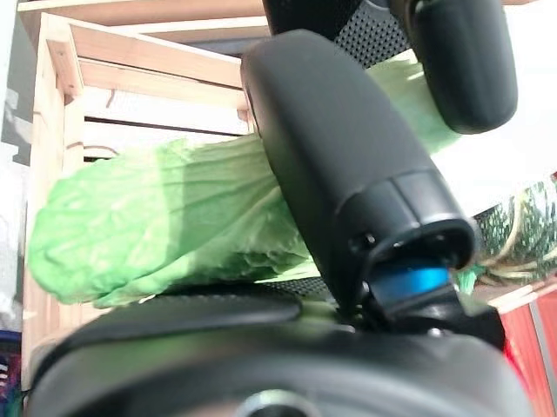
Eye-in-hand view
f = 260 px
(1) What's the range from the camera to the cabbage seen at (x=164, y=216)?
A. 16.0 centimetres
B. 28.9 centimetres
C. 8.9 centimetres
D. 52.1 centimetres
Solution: C
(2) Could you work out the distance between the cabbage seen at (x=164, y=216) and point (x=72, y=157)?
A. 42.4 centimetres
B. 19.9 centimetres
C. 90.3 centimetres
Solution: A
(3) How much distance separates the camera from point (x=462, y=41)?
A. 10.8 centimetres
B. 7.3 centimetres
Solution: B
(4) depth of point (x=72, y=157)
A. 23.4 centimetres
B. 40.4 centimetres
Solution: B
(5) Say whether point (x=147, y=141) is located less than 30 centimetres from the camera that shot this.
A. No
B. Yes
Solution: A
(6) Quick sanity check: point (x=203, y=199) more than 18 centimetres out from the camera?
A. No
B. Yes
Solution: A
